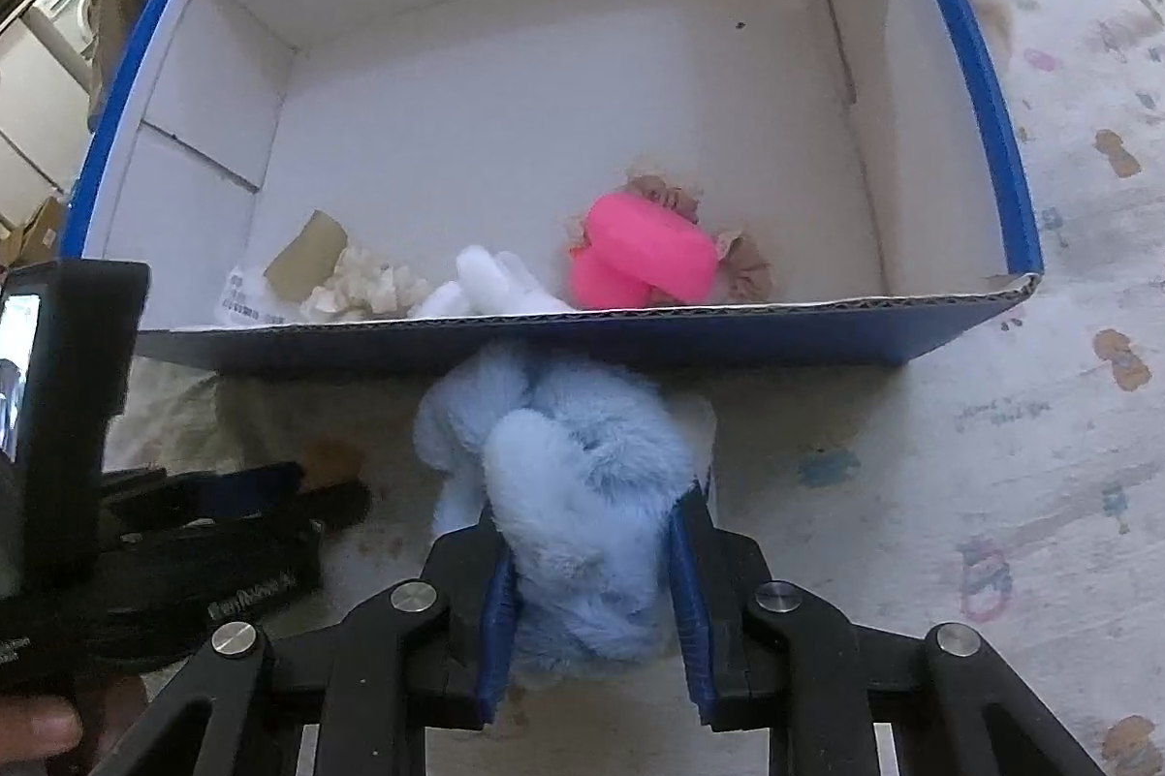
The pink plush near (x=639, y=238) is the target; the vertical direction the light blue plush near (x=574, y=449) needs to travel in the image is up.
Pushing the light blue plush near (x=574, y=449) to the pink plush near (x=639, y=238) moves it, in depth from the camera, farther
